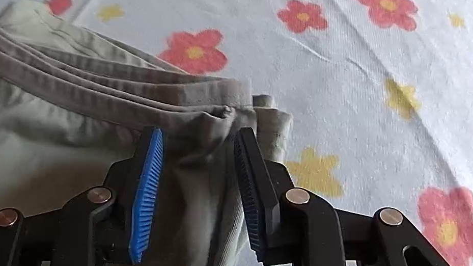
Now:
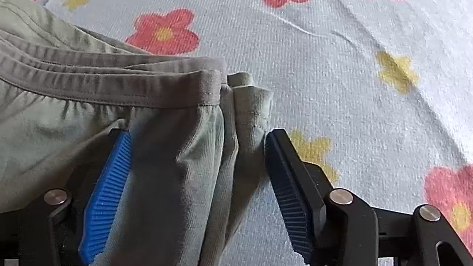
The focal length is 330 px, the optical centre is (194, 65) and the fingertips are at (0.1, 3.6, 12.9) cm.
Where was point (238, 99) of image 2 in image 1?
[261, 119]
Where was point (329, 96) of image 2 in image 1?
[340, 118]
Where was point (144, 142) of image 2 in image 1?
[173, 156]
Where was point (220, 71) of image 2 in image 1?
[246, 93]
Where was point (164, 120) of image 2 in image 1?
[193, 136]
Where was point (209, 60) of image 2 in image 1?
[236, 83]
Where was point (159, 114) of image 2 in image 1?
[189, 131]
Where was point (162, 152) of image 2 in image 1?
[189, 159]
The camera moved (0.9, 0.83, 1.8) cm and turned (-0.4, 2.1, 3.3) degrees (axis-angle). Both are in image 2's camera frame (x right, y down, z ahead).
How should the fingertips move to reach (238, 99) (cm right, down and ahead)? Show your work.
Match in image 1: (261, 119)
Lens distortion: too large to triangulate
Depth by eye: about 13.5 cm
Right of the camera = (x - centre x) * depth / focal length = (238 - 194) * 13.5 / 330 = 1.8 cm
Down from the camera = (y - centre y) * depth / focal length = (99 - 65) * 13.5 / 330 = 1.4 cm
Offset = (right, down, depth) - fingertips = (1.8, 1.4, 13.5) - (0.1, 3.6, 12.9) = (1.7, -2.2, 0.6) cm
Between the fingers? no
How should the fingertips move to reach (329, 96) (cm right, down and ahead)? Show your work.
Match in image 1: (340, 118)
Lens distortion: too large to triangulate
Depth by eye: about 14.1 cm
Right of the camera: about 6.1 cm
Down from the camera: about 1.4 cm
Offset = (right, down, depth) - fingertips = (6.1, 1.4, 14.1) - (0.1, 3.6, 12.9) = (6.0, -2.2, 1.2) cm
Between the fingers? no
